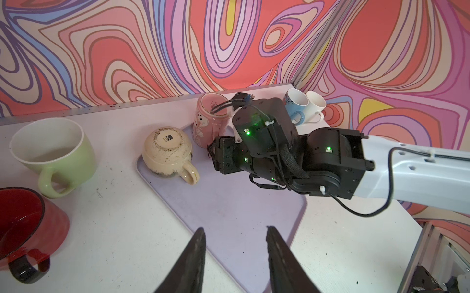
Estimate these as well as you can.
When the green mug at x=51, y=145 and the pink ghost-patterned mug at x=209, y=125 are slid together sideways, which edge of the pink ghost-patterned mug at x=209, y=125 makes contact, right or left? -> Left
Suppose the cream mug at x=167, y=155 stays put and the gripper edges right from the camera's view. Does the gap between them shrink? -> No
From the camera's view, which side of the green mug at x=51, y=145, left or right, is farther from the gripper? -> Left
